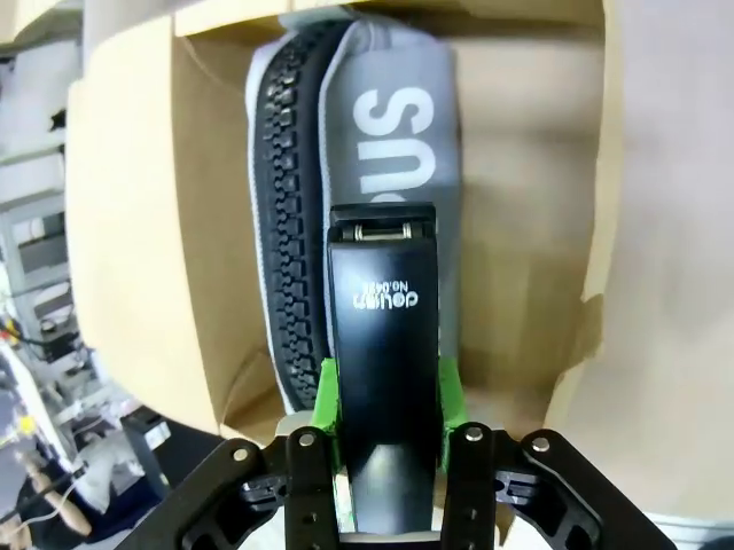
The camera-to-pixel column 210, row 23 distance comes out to 15.0 cm.
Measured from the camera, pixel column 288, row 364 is 17.1 cm away.
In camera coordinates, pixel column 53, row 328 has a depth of 153.4 cm.
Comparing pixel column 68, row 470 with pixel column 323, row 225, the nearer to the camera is pixel column 323, row 225.
